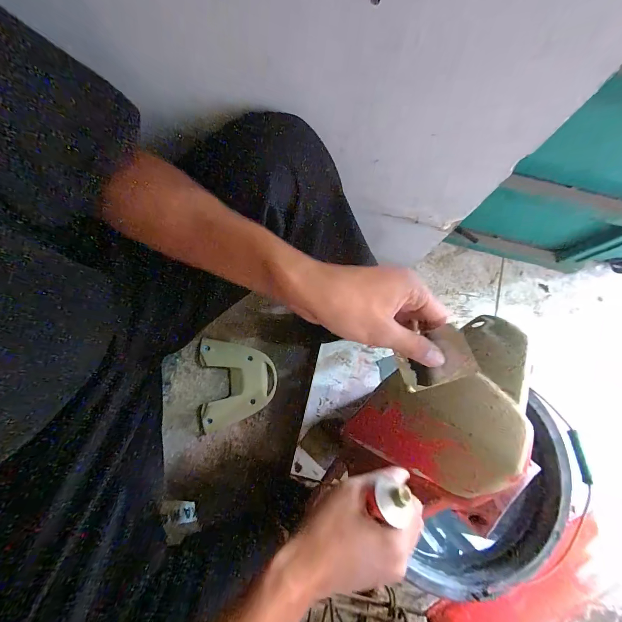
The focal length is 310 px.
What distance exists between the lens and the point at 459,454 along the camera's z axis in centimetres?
31.6

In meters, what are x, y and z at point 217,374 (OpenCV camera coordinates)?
(-0.220, 0.150, 0.728)

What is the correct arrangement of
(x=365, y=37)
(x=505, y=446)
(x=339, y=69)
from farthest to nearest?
(x=505, y=446), (x=339, y=69), (x=365, y=37)

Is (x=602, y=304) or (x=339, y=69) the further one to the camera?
(x=602, y=304)

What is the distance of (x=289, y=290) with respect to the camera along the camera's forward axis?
23.2cm

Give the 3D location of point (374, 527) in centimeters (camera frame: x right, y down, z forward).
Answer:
(5.1, 17.5, 24.9)

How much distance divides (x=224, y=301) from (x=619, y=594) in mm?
988

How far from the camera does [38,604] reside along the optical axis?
0.895 ft

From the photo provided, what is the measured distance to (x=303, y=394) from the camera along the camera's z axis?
718 mm

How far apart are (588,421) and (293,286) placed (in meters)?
0.889

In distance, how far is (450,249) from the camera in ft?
2.537

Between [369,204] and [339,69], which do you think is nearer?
[339,69]

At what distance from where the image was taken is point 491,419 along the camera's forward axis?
32.4 centimetres

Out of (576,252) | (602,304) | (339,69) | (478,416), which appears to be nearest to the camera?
(339,69)

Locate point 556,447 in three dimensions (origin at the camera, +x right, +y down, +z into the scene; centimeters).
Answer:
(36.4, 20.2, 45.5)

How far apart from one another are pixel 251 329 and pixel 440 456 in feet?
1.703

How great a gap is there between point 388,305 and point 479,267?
0.659 metres

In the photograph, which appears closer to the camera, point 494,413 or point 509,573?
point 494,413

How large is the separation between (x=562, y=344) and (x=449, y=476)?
2.181 ft

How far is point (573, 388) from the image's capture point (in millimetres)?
745

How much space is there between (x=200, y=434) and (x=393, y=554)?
57.7 cm

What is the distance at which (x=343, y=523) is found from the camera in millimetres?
251

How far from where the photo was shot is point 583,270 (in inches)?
30.57
